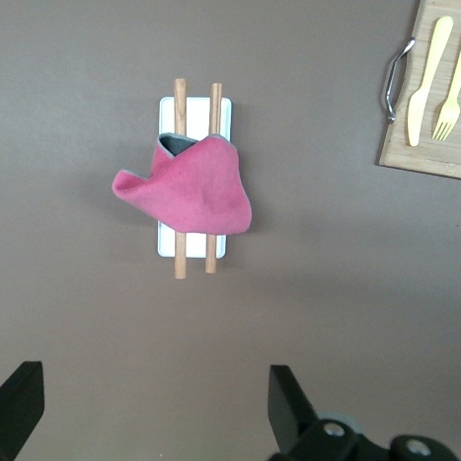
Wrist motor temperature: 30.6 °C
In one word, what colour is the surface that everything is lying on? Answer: Grey
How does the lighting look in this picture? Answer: Soft and even, with faint shadows
Work out how much the end effector should move sideways and vertically to point at the cloth at pixel 192,188. Answer: 0.9 inches to the right and 3.9 inches up
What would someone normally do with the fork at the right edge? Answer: It is normally used to pick up food and eat it.
Along the approach axis only, how far from the fingertips to the cloth at pixel 192,188? Answer: around 11.8 inches
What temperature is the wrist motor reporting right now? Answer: The wrist motor is reporting 30.6 °C.
